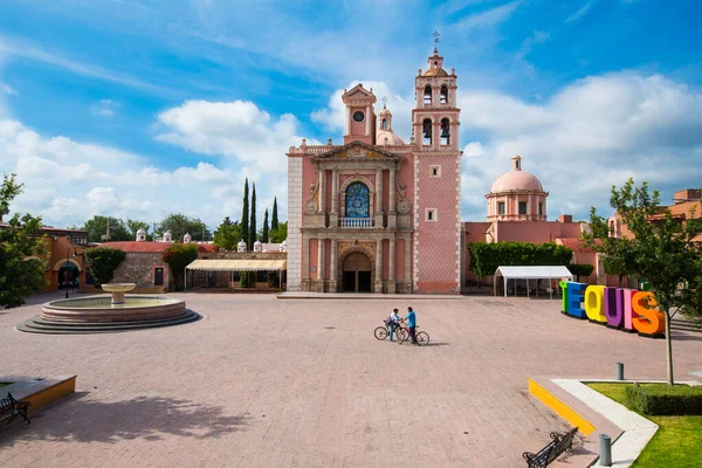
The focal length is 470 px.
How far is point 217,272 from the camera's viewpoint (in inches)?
1662

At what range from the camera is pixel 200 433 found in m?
8.54

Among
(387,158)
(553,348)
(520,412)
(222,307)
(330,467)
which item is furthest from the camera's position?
(387,158)

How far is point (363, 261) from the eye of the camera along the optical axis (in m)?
37.0

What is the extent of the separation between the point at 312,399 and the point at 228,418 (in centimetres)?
197

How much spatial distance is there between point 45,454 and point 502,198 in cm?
4661

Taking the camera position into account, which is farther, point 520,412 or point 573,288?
point 573,288

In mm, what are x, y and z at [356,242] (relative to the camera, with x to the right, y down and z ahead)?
(409, 682, 36531)

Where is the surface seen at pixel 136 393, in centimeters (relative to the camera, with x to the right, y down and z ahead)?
(-498, 370, 1090)

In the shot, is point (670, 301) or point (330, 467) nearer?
point (330, 467)

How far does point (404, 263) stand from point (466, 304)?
7509mm

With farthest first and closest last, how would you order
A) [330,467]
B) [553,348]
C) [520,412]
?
[553,348] > [520,412] > [330,467]

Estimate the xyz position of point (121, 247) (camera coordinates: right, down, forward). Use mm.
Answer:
(-18793, 1100, 38438)

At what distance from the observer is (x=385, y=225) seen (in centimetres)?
3675

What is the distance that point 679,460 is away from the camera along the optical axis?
23.1 feet

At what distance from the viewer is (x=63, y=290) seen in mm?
37906

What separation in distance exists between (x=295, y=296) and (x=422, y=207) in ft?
39.6

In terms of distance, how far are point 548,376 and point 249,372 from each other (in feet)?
25.4

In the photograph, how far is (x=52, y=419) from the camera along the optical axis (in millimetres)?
9359

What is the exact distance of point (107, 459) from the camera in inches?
297

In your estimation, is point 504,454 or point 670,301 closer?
point 504,454

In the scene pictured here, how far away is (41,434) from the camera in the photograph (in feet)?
28.2

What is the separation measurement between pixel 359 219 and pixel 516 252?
40.5 ft
